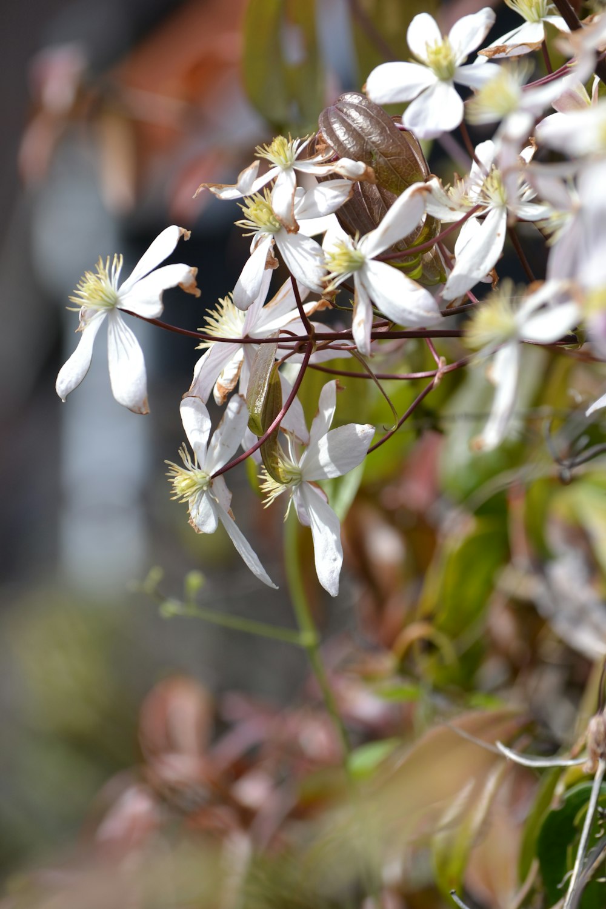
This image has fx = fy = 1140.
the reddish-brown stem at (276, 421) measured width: 0.1cm
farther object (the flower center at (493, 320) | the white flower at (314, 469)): the white flower
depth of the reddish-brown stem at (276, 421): 25.4cm
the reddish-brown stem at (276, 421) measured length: 3.8cm
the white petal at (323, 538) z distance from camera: 25.0cm
